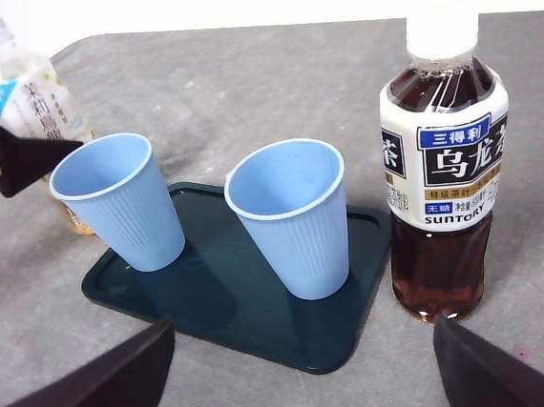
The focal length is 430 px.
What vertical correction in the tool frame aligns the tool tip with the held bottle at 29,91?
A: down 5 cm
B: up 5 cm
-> B
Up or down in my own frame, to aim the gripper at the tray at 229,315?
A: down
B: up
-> A
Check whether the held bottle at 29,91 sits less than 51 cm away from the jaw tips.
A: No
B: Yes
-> B
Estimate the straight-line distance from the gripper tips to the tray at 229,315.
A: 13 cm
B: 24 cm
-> B
